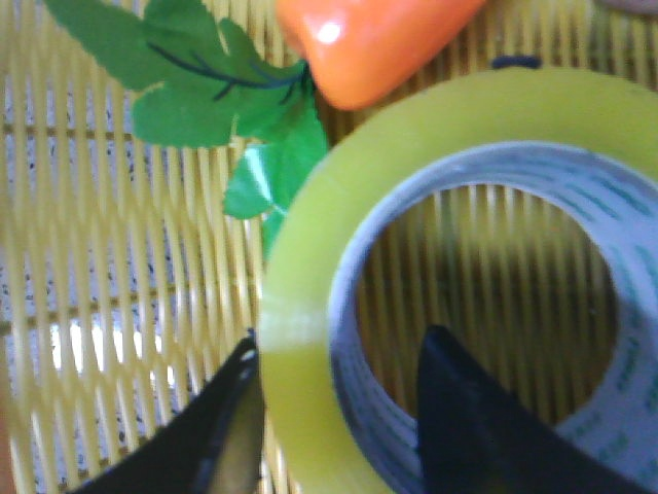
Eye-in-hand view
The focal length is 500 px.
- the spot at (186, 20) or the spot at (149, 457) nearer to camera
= spot at (149, 457)
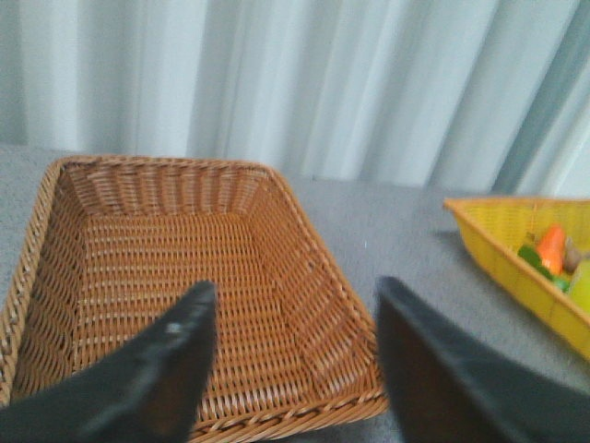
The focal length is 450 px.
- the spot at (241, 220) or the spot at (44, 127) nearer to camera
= spot at (241, 220)
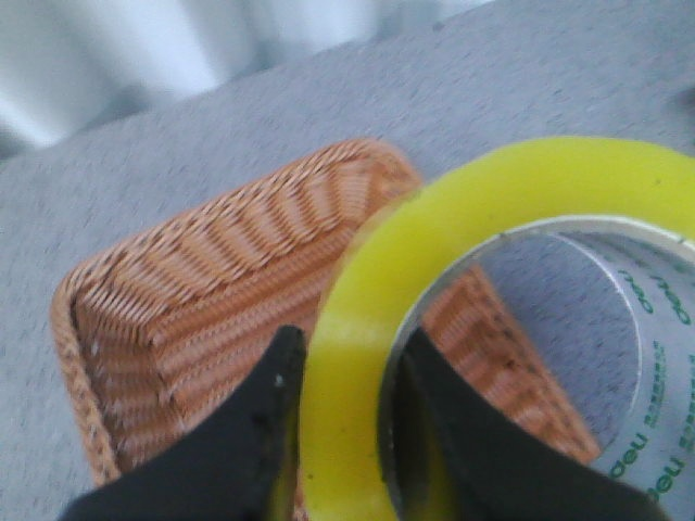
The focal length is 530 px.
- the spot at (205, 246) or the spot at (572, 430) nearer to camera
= spot at (572, 430)
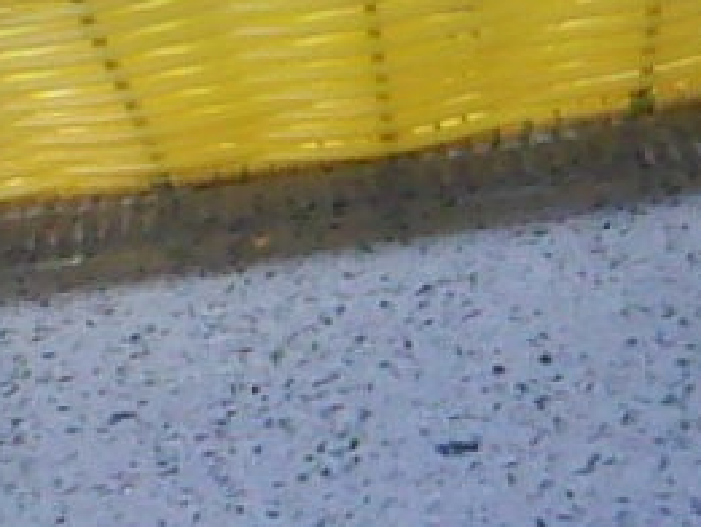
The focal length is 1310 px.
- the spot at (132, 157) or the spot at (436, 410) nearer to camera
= spot at (436, 410)
